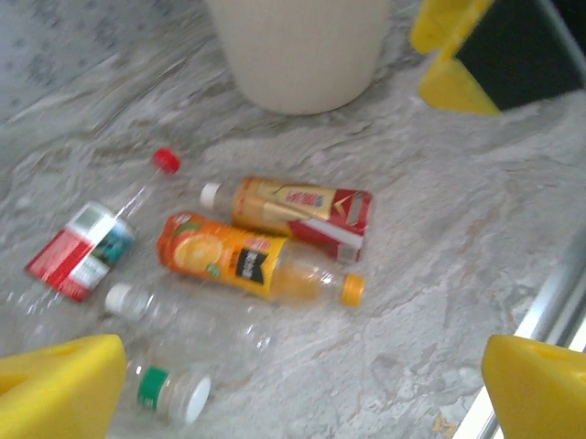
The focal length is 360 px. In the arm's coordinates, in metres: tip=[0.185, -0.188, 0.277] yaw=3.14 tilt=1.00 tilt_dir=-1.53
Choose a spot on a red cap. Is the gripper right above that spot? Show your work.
Red cap: at (166, 159)
Where the gripper would land: (323, 414)
Offset right in the picture: about -0.171 m
Offset up in the picture: about 0.259 m
Picture right, in the arm's axes = (cos(yaw), sin(yaw)) = (cos(3.14), sin(3.14)) = (-1.000, 0.002)
Picture up, in the arm's axes = (-sin(yaw), cos(yaw)) = (-0.002, -1.000)
Move = offset right * picture right + offset up * picture up = -0.171 * (-1.000, 0.002) + 0.259 * (-0.002, -1.000) = (0.170, -0.259) m
New position = tip + move = (0.185, -0.188) + (0.170, -0.259) = (0.355, -0.447) m
Length of the move = sqrt(0.170^2 + (-0.259)^2) = 0.310 m
Lined up (within 0.02 m)? 0.310 >= 0.02, so no
